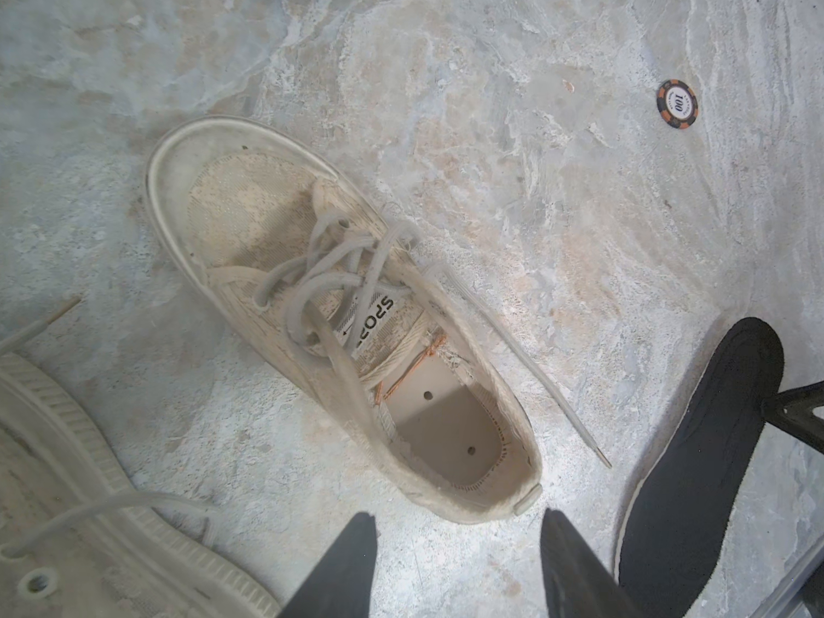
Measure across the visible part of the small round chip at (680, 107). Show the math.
Real size ≈ 4.1 cm
Opposite edges: (659, 86), (694, 121)
Apparent size = √((694 - 659)² + (121 - 86)²) = 49 px
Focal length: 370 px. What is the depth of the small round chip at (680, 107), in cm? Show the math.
Depth = focal length × real size / apparent size = 370 × 4.1 / 49 = 31.0 cm
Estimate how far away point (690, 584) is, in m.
0.259
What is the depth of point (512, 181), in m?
0.260
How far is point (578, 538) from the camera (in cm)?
8.0
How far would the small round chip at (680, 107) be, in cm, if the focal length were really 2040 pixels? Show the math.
Depth = focal length × real size / apparent size = 2040 × 4.1 / 49 = 170.7 cm
